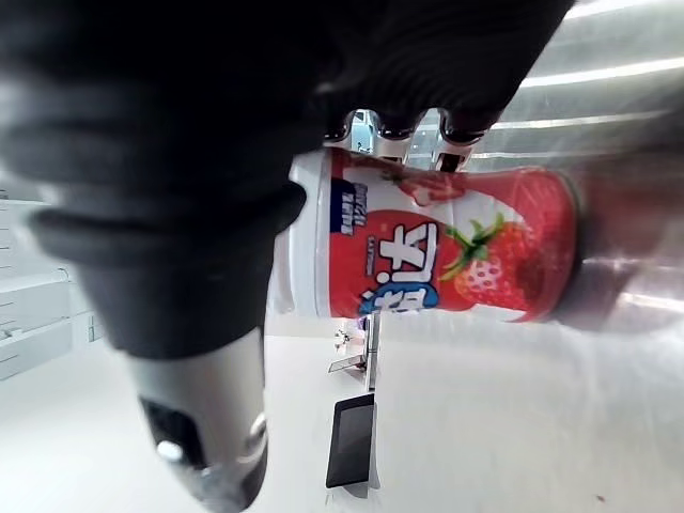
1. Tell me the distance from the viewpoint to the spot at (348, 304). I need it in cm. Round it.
around 11 centimetres
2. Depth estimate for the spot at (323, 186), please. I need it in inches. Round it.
around 4 inches
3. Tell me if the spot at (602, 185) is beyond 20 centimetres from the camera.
no
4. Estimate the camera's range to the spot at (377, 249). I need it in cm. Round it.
around 10 centimetres
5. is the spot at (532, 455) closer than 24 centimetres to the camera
yes
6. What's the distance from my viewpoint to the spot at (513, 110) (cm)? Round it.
around 15 centimetres
